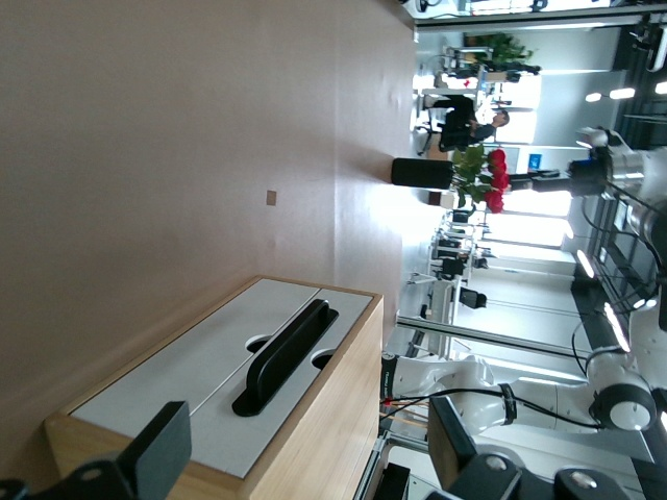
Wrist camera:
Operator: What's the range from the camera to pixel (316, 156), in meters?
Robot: Looks like 0.805 m.
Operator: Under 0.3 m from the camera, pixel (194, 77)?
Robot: No.
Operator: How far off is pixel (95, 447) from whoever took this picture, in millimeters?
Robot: Roughly 339 mm from the viewpoint.
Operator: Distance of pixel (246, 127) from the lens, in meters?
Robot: Maybe 0.575 m.
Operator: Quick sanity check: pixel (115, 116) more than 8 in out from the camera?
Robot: Yes.
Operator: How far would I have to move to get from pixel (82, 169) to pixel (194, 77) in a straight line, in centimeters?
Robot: That's roughly 18.1 cm.
